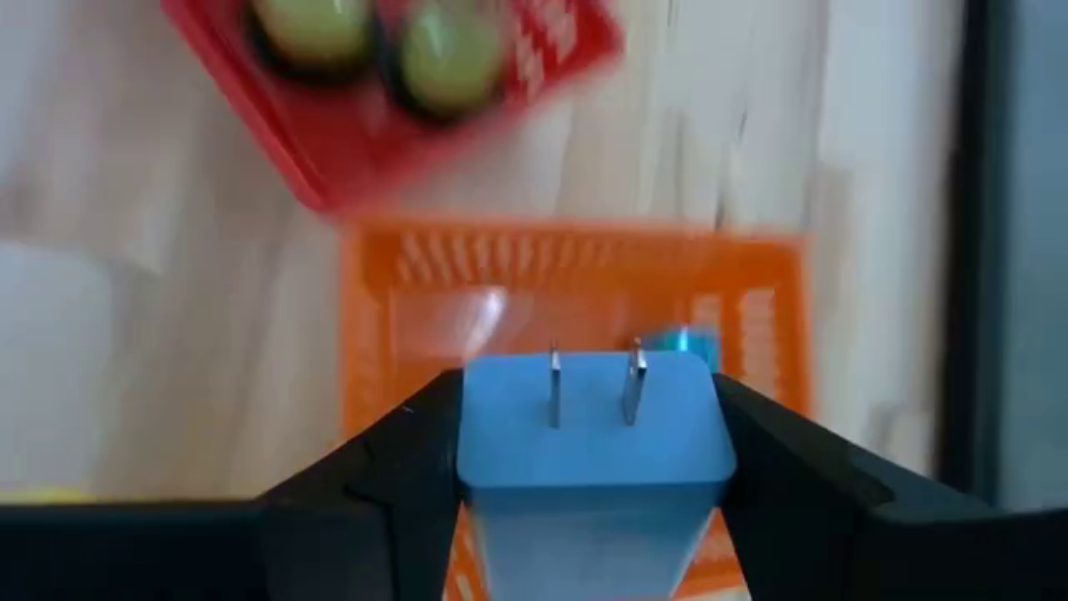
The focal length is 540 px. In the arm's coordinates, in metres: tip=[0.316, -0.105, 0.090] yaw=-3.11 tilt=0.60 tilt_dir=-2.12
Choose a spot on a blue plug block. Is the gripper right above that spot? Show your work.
Blue plug block: pixel (594, 491)
Spot straight below the gripper: (586, 394)
Error right in the picture ~ -0.010 m
Error up in the picture ~ -0.014 m
Picture right, in the arm's axes = (cos(yaw), sin(yaw)) = (cos(-3.11), sin(-3.11)) = (-1.000, -0.032)
Picture up, in the arm's axes = (-sin(yaw), cos(yaw)) = (0.032, -1.000)
Move = error right * picture right + error up * picture up = -0.010 * (-1.000, -0.032) + (-0.014) * (0.032, -1.000) = (0.010, 0.014) m
Target = tip + move = (0.316, -0.105) + (0.010, 0.014) = (0.326, -0.091) m
Distance to move = sqrt(0.010**2 + 0.014**2) = 0.017 m
Lined up (within 0.02 m)? 0.017 < 0.02, so yes
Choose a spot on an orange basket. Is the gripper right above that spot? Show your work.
Orange basket: pixel (461, 289)
Spot straight below the gripper: (586, 394)
Error right in the picture ~ -0.005 m
Error up in the picture ~ 0.035 m
Picture right, in the arm's axes = (cos(yaw), sin(yaw)) = (cos(-3.11), sin(-3.11)) = (-1.000, -0.032)
Picture up, in the arm's axes = (-sin(yaw), cos(yaw)) = (0.032, -1.000)
Move = error right * picture right + error up * picture up = -0.005 * (-1.000, -0.032) + 0.035 * (0.032, -1.000) = (0.006, -0.035) m
Target = tip + move = (0.316, -0.105) + (0.006, -0.035) = (0.322, -0.140) m
Distance to move = sqrt(0.006**2 + (-0.035)**2) = 0.036 m
Lined up (within 0.02 m)? 0.036 >= 0.02, so no
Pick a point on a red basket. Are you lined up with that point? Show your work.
Red basket: pixel (346, 144)
Spot straight below the gripper: (586, 394)
Error right in the picture ~ -0.048 m
Error up in the picture ~ 0.086 m
Picture right, in the arm's axes = (cos(yaw), sin(yaw)) = (cos(-3.11), sin(-3.11)) = (-1.000, -0.032)
Picture up, in the arm's axes = (-sin(yaw), cos(yaw)) = (0.032, -1.000)
Move = error right * picture right + error up * picture up = -0.048 * (-1.000, -0.032) + 0.086 * (0.032, -1.000) = (0.051, -0.084) m
Target = tip + move = (0.316, -0.105) + (0.051, -0.084) = (0.367, -0.189) m
Distance to move = sqrt(0.051**2 + (-0.084)**2) = 0.098 m
Lined up (within 0.02 m)? 0.098 >= 0.02, so no
